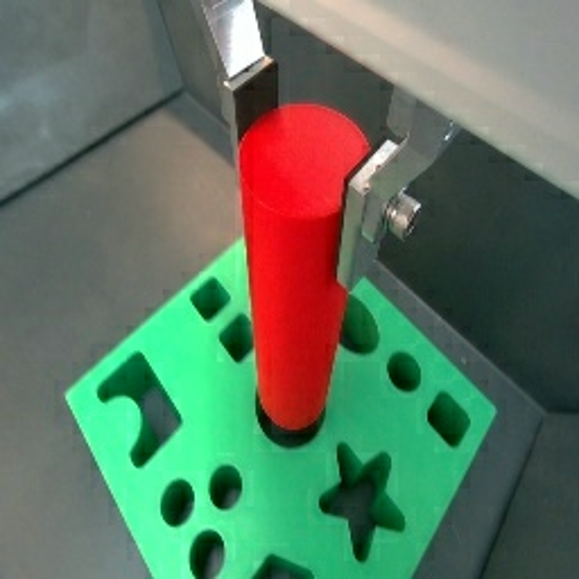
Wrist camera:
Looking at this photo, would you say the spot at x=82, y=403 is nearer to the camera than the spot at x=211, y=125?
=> Yes
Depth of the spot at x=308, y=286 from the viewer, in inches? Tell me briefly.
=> The camera is 5.6 inches from the spot at x=308, y=286.
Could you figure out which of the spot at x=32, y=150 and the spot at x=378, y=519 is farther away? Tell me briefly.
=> The farther one is the spot at x=32, y=150.
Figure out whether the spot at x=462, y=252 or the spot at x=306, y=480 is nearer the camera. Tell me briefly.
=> The spot at x=306, y=480.
